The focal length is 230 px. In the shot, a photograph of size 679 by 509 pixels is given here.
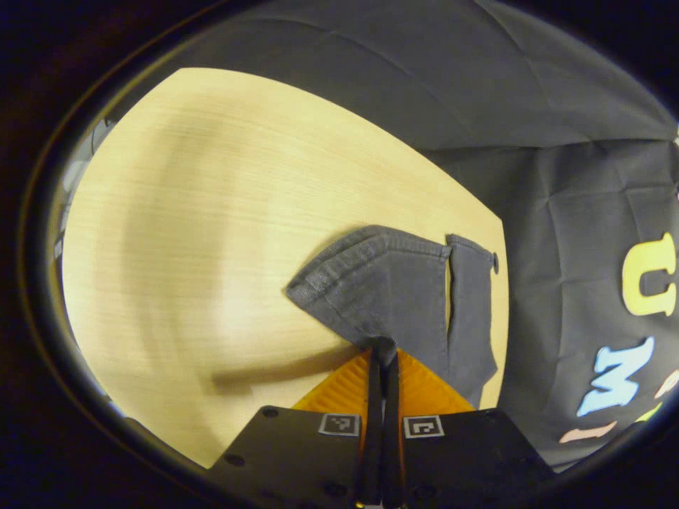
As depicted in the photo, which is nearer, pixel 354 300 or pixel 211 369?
pixel 211 369

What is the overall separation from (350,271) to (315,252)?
0.03 metres

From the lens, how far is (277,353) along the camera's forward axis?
0.13 metres

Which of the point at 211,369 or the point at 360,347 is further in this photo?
the point at 360,347

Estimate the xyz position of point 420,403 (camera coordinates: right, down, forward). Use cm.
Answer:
(3.4, 7.9, 7.9)

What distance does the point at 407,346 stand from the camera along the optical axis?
185mm

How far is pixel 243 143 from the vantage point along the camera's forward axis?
13.4cm

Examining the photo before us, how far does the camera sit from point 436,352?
211 mm

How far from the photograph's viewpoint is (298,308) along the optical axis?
0.470 ft

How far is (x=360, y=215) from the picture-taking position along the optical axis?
0.620ft

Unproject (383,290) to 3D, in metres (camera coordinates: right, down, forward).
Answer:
(0.035, 0.033, 0.177)

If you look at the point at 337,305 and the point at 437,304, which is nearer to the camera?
the point at 337,305

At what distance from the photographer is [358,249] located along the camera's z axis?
6.60 inches

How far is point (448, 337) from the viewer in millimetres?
233

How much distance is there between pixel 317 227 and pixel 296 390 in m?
0.13

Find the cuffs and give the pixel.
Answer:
[395, 290]

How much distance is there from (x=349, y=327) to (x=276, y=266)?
0.07m

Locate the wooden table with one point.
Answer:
(211, 233)

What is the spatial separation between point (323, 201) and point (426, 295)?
14.3 centimetres
